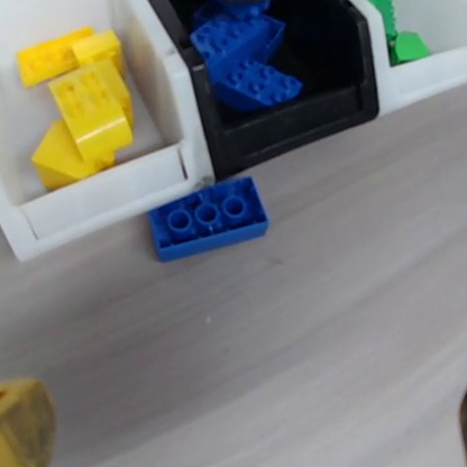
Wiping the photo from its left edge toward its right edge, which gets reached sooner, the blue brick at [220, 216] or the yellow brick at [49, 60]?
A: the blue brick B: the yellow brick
B
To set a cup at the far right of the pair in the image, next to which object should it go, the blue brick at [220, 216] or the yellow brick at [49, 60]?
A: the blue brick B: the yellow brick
A
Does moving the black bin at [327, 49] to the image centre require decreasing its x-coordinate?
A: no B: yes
B
